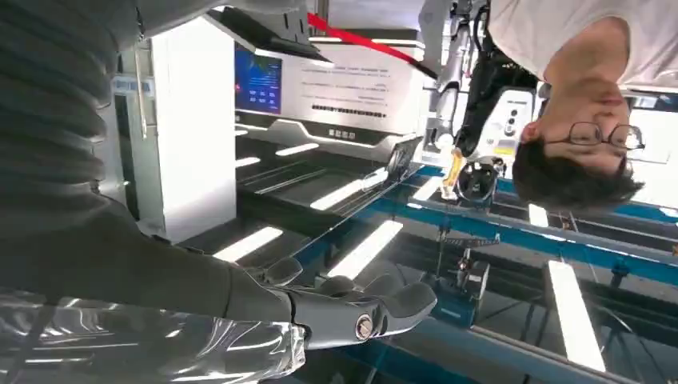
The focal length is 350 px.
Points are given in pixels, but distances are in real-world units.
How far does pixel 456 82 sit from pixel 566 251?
11.087 feet

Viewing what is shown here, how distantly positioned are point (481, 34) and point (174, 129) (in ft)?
8.313

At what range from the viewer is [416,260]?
3696 mm

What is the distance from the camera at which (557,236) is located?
13.382 feet

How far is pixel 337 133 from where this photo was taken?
781.7cm

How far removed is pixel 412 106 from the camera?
690.2cm

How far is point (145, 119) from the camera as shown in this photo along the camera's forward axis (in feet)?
9.407

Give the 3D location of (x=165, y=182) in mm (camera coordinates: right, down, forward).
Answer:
(-1550, -106, 3064)

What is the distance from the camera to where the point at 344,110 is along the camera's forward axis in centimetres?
757.1

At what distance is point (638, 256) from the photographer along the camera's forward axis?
3724 millimetres

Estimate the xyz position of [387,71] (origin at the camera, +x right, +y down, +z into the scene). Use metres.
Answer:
(0.965, -2.465, 6.907)

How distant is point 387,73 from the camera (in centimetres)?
692.1

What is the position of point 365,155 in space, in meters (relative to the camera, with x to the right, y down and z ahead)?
(0.590, -0.866, 7.681)

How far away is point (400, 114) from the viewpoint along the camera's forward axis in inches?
277.93
